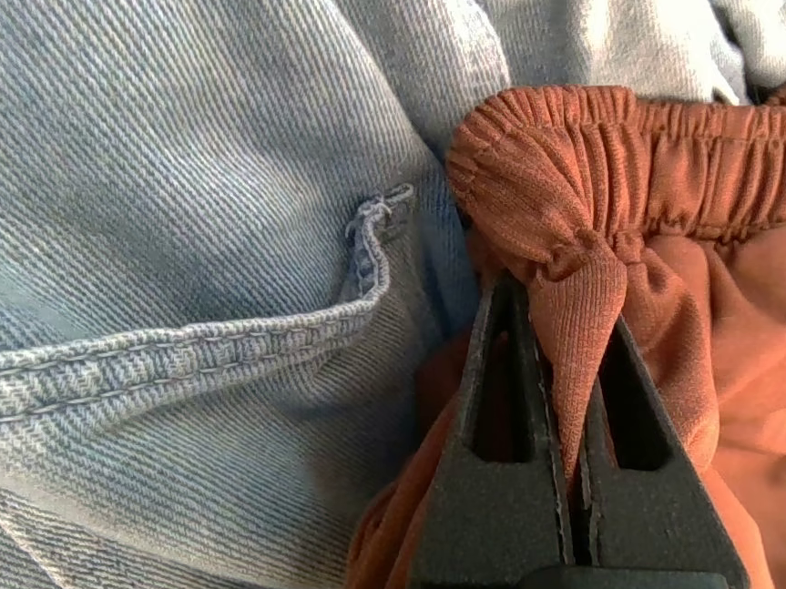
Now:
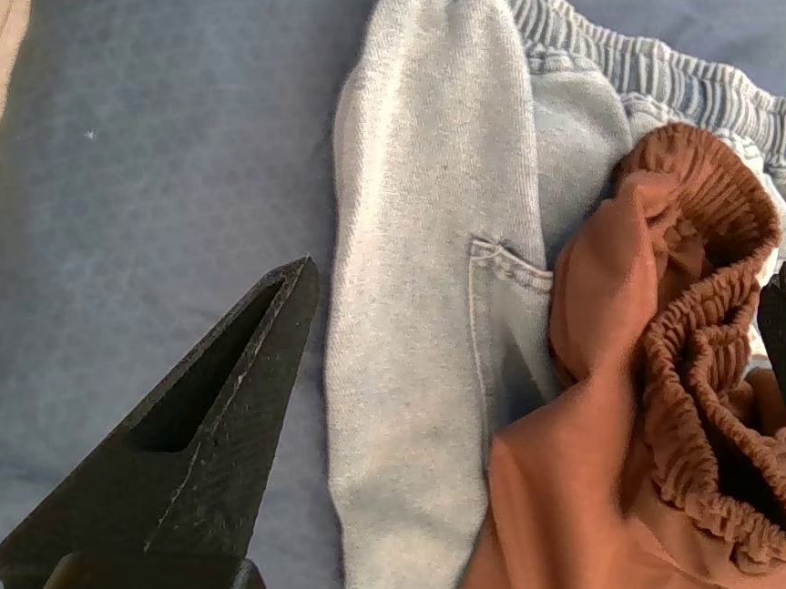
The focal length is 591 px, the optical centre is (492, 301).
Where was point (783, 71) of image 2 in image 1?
out of view
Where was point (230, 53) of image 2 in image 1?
out of view
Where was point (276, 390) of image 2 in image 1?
on the gripper
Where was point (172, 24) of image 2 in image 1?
out of view
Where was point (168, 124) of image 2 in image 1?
out of view
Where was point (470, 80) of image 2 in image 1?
out of view
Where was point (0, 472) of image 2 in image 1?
out of view
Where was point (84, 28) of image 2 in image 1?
out of view
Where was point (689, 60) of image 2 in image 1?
out of view
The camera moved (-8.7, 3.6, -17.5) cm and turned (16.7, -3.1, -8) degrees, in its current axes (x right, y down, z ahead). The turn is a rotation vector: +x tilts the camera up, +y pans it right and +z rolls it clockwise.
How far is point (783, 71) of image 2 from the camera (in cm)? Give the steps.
Match in image 1: out of view, so can't triangulate
Depth ≈ 39.4 cm
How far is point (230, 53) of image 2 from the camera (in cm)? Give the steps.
Match in image 1: out of view, so can't triangulate
Depth ≈ 20.9 cm
